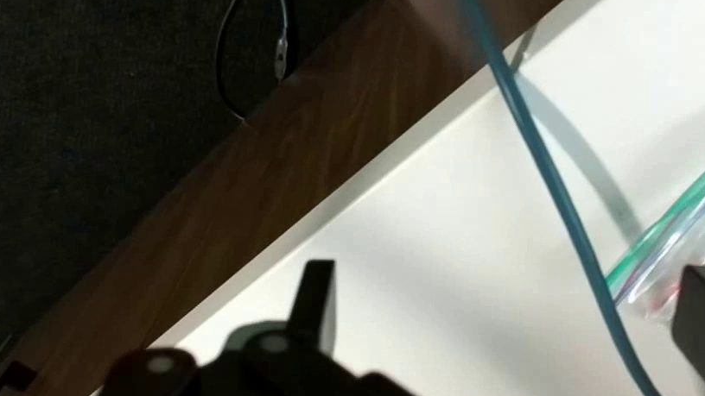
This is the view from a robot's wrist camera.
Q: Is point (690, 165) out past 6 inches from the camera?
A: yes
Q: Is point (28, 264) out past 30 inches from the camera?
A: yes
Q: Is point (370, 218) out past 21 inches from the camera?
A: no
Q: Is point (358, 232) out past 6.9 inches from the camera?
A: yes
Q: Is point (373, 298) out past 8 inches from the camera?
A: yes
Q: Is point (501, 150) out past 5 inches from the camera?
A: yes
